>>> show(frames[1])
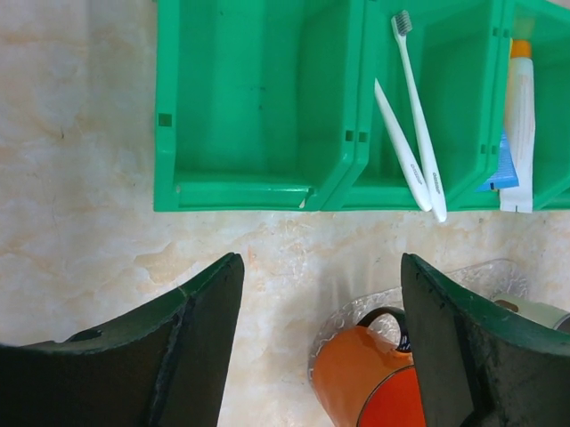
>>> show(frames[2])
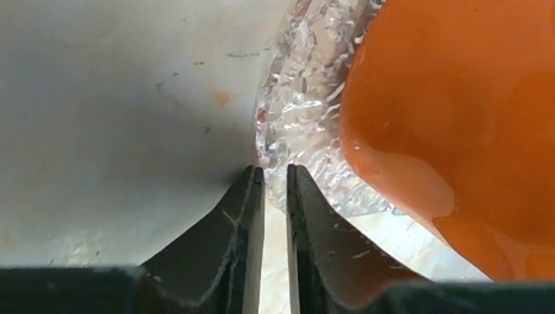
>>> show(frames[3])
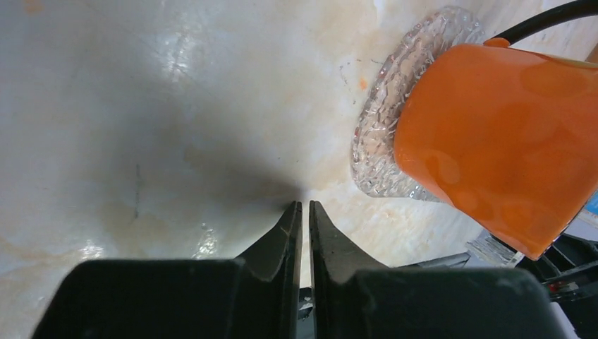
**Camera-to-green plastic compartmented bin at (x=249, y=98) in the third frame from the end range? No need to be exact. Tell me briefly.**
About 299 millimeters.

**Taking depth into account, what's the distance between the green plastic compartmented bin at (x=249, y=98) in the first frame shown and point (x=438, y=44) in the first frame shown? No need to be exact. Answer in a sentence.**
The distance is about 173 millimeters.

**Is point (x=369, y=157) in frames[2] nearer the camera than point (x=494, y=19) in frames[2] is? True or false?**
false

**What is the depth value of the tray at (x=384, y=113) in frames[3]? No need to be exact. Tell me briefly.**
Roughly 162 millimeters from the viewpoint.

